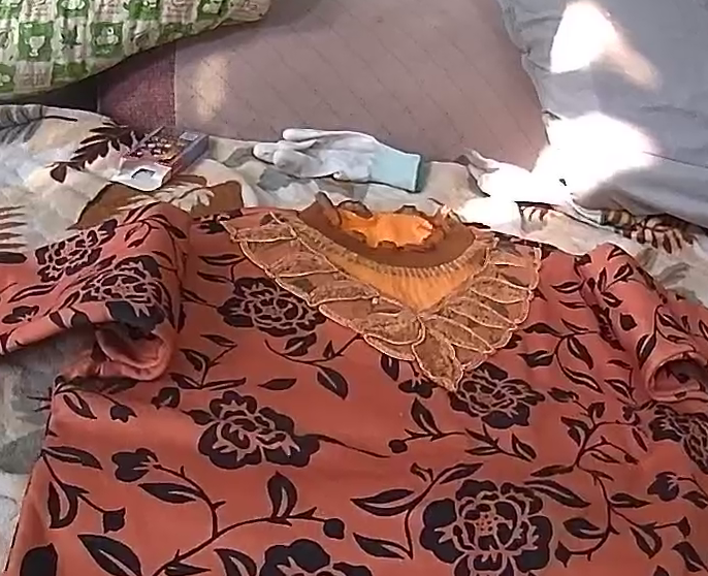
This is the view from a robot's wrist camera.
Operator: is there an orange floral shirt here
Robot: yes
